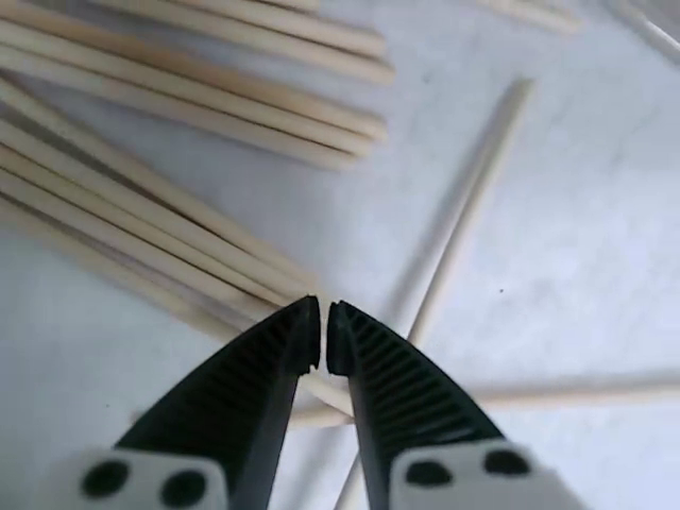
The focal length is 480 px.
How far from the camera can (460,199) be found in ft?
0.469

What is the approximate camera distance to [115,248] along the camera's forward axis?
0.134m

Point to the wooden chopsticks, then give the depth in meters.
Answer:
[156, 216], 0.134 meters

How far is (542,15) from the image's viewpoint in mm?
140

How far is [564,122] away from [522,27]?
0.030 m

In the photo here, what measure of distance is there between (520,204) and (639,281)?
4.6 cm

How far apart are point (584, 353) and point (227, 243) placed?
11.5 centimetres

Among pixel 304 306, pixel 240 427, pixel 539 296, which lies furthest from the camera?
pixel 539 296

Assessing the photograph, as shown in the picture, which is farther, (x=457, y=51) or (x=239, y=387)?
(x=457, y=51)

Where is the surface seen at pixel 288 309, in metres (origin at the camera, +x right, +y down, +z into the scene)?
(-0.015, 0.014, 0.123)

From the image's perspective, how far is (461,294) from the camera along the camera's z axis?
0.478ft

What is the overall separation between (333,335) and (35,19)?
0.373ft

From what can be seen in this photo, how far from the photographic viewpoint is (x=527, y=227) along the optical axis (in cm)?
14.6

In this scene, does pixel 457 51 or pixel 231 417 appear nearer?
pixel 231 417

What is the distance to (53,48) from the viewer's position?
0.415 feet

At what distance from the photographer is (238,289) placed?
0.139 meters

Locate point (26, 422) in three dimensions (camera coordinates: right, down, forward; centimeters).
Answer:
(-9.1, 4.7, 13.6)

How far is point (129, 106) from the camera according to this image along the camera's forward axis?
0.430 ft
